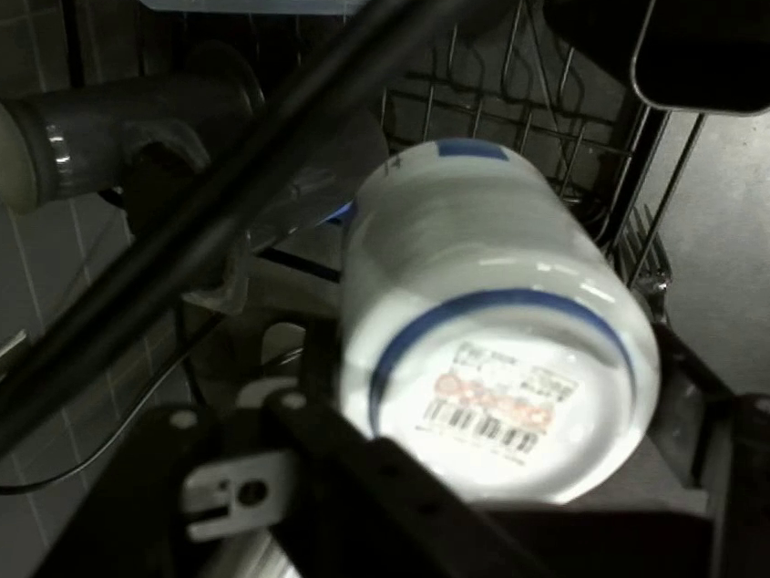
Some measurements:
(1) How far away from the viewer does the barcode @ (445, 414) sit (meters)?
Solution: The barcode @ (445, 414) sits about 0.144 meters away.
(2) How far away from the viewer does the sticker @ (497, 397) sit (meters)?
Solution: The sticker @ (497, 397) sits about 0.142 meters away.
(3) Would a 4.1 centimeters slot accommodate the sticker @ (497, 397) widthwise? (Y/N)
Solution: Y
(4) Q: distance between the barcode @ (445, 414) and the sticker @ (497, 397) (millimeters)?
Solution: Around 12 millimeters.
